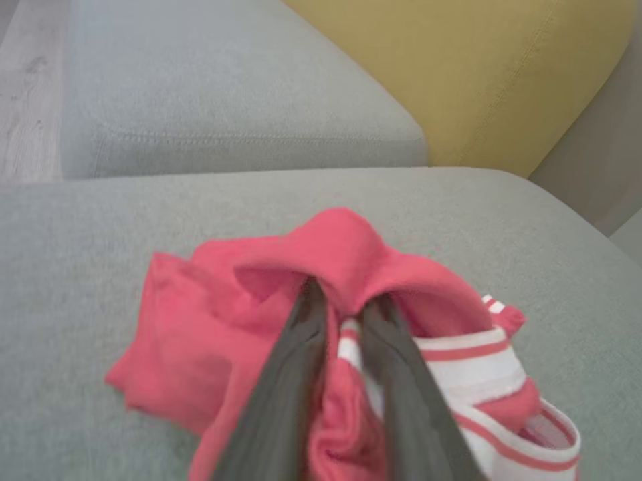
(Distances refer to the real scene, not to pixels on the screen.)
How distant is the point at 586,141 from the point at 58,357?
91.6cm

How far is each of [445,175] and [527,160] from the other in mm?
411

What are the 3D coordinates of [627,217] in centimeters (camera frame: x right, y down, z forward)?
(77.3, -6.0, 75.8)

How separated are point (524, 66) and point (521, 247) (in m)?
0.367

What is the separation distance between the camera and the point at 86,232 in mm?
215

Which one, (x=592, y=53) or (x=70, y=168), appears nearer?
(x=70, y=168)

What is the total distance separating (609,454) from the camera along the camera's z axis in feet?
0.605

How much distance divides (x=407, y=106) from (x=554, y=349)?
59.5 centimetres

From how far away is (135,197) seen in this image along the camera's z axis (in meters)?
0.256

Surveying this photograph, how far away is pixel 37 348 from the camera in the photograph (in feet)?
0.503

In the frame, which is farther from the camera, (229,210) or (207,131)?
(207,131)

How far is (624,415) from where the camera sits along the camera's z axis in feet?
0.689

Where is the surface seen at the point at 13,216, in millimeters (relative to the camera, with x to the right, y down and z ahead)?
(-196, -15, 214)

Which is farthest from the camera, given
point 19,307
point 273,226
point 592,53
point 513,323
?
point 592,53

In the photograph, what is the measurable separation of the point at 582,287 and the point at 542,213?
14.2 centimetres

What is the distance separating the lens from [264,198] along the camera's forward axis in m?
0.288

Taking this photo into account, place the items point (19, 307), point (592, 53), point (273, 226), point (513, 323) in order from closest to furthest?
point (19, 307), point (513, 323), point (273, 226), point (592, 53)

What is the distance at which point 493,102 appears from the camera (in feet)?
1.843

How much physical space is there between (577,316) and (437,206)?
0.166 m

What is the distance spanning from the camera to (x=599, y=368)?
23.5 centimetres

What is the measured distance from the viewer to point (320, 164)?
1.616 ft

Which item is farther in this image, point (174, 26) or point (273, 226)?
point (174, 26)

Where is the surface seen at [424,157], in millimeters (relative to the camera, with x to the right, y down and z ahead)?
(199, -159, 621)
